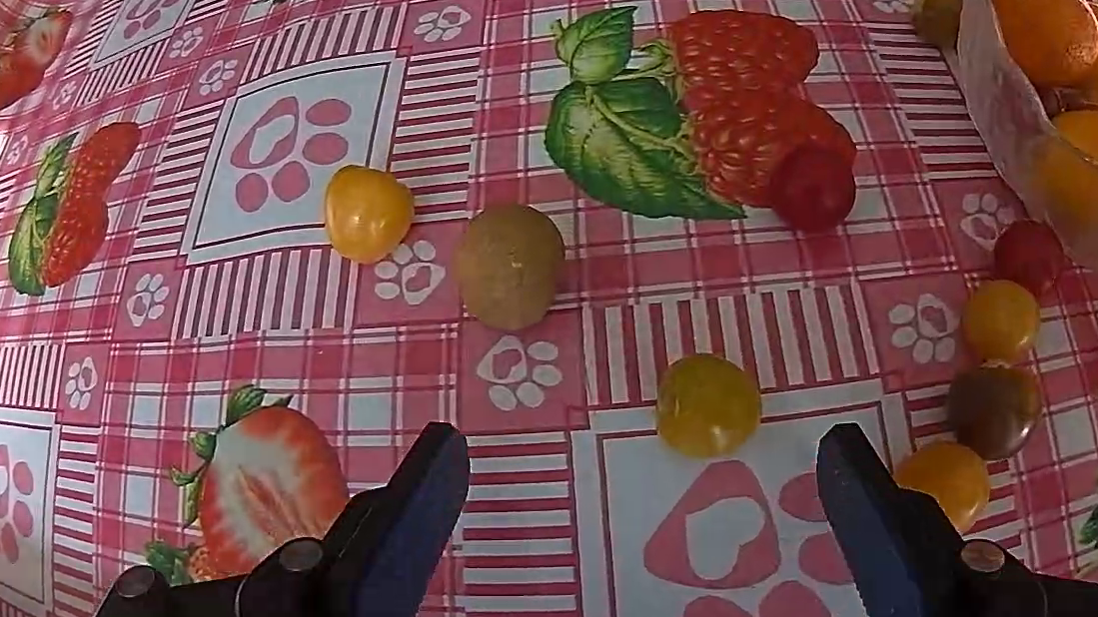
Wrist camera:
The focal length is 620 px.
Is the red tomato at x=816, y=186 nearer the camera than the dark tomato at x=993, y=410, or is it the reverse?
It looks like the dark tomato is nearer.

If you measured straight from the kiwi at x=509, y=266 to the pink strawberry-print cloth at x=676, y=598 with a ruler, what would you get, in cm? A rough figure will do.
About 8cm apart.

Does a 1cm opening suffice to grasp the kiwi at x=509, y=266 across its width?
No

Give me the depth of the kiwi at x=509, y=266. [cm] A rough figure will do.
I'd estimate 13cm.

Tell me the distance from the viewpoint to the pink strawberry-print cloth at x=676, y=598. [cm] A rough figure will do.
Looks like 11cm.

